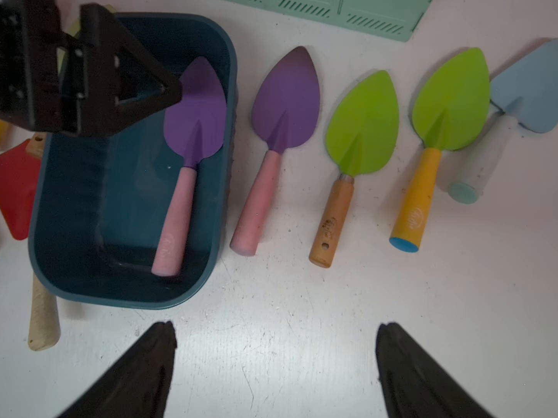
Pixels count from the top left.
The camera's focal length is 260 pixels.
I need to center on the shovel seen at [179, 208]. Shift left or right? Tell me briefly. Left, no doubt.
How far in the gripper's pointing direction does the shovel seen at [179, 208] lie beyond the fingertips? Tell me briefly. About 6.5 inches, forward only.
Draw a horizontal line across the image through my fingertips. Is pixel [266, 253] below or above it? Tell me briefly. In the image, pixel [266, 253] is above the fingertips.
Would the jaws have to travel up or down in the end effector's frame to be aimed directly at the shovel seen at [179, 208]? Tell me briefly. Move down.
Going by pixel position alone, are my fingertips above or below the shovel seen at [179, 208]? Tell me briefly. The fingertips appear below the shovel seen at [179, 208] in the image.
